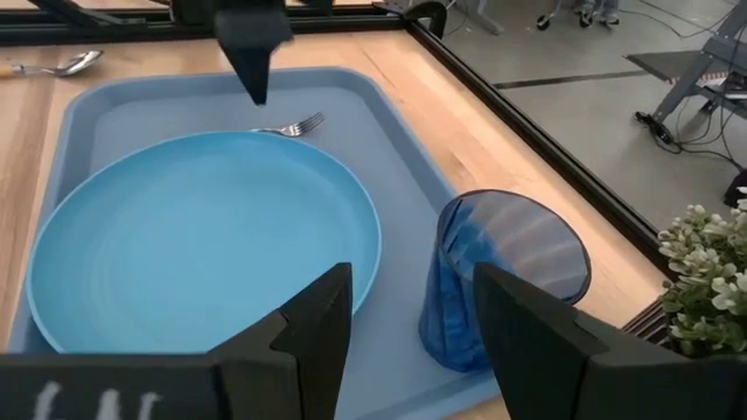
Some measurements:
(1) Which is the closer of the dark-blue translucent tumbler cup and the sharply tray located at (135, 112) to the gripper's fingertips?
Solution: The dark-blue translucent tumbler cup.
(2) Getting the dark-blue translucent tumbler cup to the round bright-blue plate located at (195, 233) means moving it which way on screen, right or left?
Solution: Left.
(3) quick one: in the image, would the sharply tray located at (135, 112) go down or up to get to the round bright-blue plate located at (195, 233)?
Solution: Down.
